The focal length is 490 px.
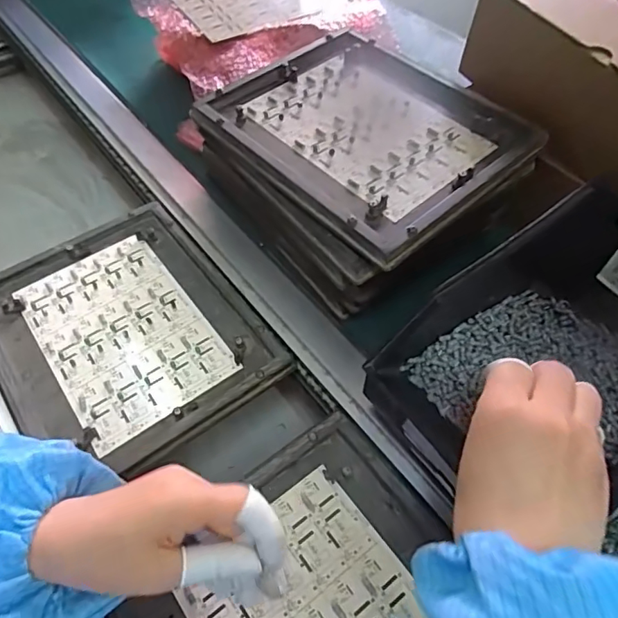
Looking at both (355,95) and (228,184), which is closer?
(355,95)

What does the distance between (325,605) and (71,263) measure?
37.5 centimetres

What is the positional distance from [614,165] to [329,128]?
244 mm

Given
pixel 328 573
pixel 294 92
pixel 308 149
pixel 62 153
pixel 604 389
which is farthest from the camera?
pixel 62 153

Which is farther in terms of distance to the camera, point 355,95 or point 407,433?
point 355,95

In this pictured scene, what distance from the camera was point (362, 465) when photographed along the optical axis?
0.369 metres

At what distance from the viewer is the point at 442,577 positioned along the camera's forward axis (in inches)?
8.54

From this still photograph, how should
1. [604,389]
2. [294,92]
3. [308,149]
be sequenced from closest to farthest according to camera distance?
[604,389]
[308,149]
[294,92]

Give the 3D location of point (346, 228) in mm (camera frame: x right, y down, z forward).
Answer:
(27, -58, 360)

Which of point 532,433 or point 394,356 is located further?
point 394,356

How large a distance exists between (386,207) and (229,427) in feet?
0.849

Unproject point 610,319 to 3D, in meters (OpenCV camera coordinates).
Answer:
(0.256, 0.009, 0.429)

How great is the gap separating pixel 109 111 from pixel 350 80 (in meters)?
0.331

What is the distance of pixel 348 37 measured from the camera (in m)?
0.497

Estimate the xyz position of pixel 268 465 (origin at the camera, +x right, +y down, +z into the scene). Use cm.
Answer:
(-3.0, 11.4, 35.6)

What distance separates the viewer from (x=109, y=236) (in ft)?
1.597

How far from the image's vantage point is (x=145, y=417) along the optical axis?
38.3 centimetres

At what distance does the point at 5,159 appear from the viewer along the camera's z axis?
0.735m

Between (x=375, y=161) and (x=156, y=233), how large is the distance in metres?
0.231

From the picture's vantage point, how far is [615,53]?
1.226ft

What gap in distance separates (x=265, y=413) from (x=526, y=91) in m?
0.391

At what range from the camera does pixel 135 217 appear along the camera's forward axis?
1.644ft

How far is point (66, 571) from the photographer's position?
0.257 meters
